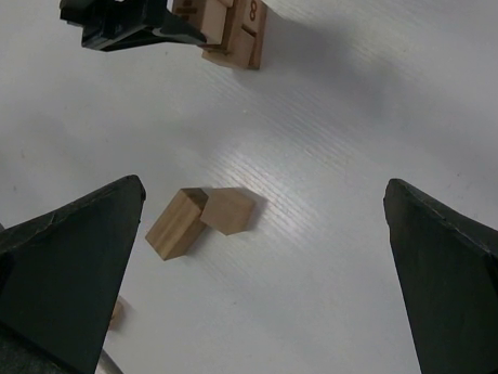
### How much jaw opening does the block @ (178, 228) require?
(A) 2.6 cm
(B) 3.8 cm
(B) 3.8 cm

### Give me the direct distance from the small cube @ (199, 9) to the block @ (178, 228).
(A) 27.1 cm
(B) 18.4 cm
(B) 18.4 cm

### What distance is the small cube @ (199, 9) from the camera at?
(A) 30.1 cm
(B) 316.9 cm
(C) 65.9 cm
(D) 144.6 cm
(A) 30.1 cm

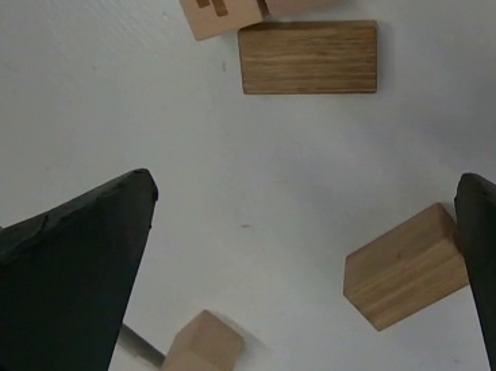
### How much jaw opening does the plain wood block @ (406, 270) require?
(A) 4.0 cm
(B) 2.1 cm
(A) 4.0 cm

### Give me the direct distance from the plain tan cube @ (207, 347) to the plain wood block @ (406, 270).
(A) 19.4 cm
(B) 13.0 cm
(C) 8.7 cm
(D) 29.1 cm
(B) 13.0 cm

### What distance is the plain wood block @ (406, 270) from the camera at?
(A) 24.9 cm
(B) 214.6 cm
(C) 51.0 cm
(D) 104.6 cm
(A) 24.9 cm

